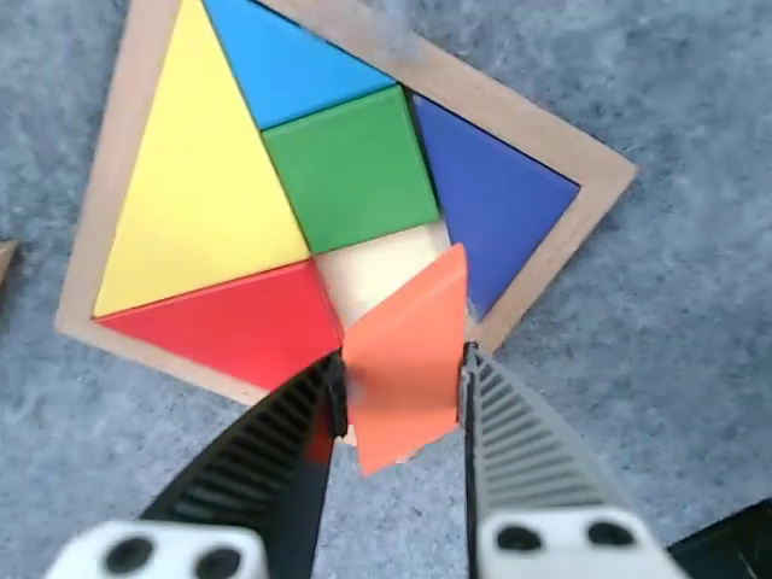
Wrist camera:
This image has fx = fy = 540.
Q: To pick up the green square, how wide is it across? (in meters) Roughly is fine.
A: 0.03 metres
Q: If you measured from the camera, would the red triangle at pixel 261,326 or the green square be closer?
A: the green square
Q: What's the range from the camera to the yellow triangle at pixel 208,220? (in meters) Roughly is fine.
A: 0.14 metres
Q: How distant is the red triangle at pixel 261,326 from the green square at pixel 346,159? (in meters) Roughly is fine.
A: 0.06 metres
